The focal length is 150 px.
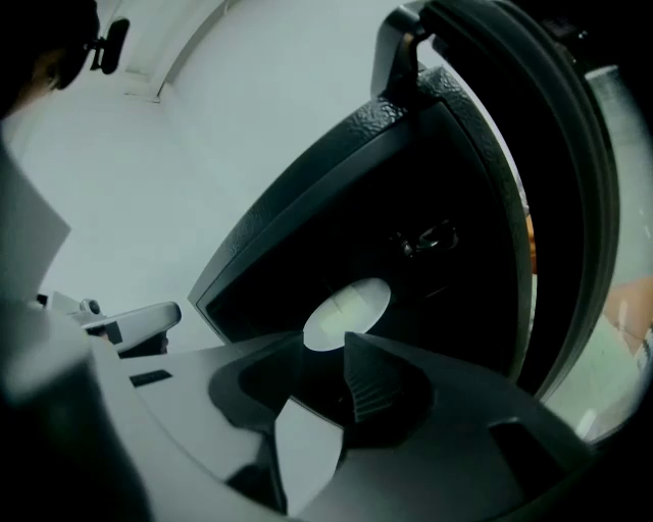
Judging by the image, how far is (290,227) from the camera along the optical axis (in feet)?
0.355

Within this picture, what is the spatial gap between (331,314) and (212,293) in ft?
0.521

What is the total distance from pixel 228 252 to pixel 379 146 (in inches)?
5.86

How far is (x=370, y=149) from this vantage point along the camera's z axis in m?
0.074

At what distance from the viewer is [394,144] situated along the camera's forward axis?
2.75 inches

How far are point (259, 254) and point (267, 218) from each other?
3.4 cm

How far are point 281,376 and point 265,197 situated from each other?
0.117 metres

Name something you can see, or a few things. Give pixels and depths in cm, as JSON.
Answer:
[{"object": "white plate", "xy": [347, 311], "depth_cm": 19.2}]

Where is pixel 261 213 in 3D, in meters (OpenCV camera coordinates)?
(-0.049, -0.034, 0.108)

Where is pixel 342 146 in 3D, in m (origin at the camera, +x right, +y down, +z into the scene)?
(0.009, -0.064, 0.076)

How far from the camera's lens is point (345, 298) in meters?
0.211

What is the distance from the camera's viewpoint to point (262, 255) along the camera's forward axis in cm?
12.6

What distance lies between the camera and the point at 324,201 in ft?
0.315

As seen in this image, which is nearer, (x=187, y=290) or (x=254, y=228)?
(x=254, y=228)

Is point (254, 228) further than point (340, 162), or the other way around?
point (254, 228)

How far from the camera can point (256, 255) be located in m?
0.126

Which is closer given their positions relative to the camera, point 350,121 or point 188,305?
point 350,121

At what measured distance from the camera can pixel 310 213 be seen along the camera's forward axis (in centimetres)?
10.1
